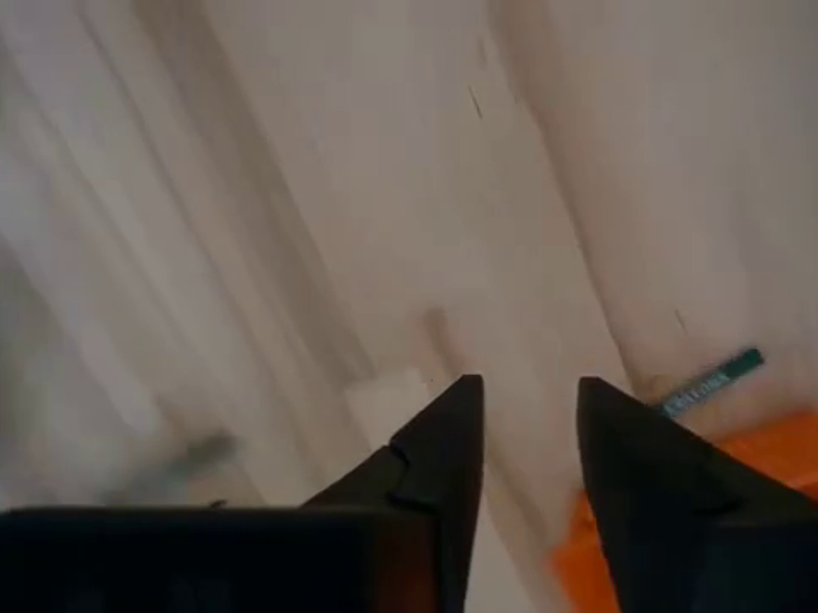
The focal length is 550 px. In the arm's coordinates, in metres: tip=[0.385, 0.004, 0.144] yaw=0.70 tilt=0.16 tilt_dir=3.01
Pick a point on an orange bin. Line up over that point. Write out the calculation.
Orange bin: pixel (812, 469)
Spot straight below the gripper: (550, 278)
Offset right in the image ≈ 0.107 m
Offset up in the image ≈ -0.069 m
Image right, in the arm's axes = (cos(yaw), sin(yaw)) = (cos(0.70), sin(0.70)) = (0.765, 0.644)
Image up, in the arm's axes = (-sin(yaw), cos(yaw)) = (-0.644, 0.765)
Move = offset right * image right + offset up * image up = 0.107 * (0.765, 0.644) + (-0.069) * (-0.644, 0.765) = (0.126, 0.016) m
New position = tip + move = (0.385, 0.004) + (0.126, 0.016) = (0.511, 0.020) m
Distance to move = sqrt(0.126^2 + 0.016^2) = 0.127 m
Lined up already (within 0.02 m)? 0.127 >= 0.02, so no
